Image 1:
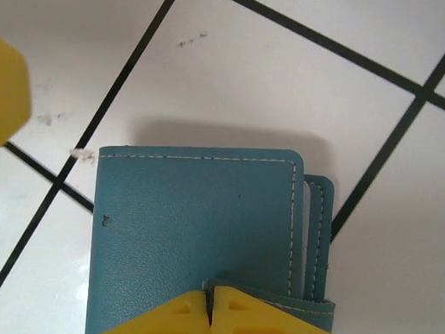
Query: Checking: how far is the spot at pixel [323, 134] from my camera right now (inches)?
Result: 4.9
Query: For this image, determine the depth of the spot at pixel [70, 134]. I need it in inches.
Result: 5.5
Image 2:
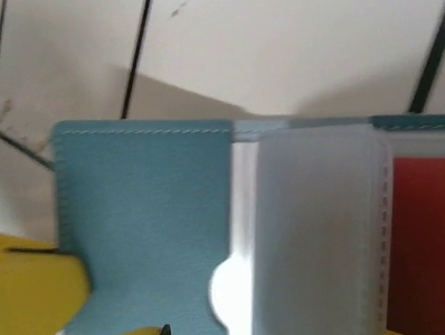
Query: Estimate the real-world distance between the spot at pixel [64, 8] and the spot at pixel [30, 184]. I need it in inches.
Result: 3.1
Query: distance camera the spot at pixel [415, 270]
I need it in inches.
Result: 3.6
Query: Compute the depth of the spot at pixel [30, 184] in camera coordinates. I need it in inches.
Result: 8.2
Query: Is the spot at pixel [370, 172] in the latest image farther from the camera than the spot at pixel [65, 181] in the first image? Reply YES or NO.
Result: NO
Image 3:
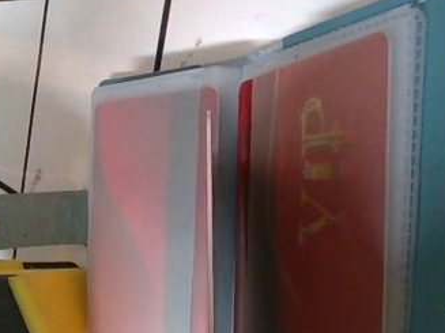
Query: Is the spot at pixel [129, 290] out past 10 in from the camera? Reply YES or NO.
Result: NO
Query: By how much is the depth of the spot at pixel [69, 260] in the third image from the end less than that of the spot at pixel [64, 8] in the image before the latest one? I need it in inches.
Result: 2.1
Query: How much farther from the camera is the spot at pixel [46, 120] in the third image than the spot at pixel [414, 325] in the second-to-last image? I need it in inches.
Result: 6.2
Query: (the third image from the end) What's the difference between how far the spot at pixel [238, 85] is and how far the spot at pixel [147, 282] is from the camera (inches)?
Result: 1.1
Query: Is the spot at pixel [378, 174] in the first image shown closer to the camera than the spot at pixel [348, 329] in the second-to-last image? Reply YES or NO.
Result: NO
